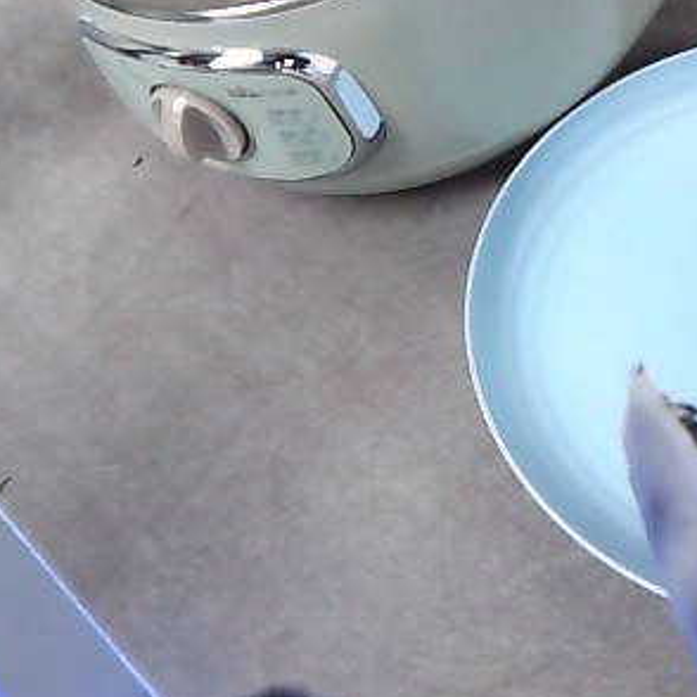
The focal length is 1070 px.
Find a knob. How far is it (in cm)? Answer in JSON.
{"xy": [195, 129], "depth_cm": 37.8}
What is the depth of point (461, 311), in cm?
40.2
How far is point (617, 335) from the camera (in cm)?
37.0
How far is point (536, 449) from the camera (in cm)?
35.5
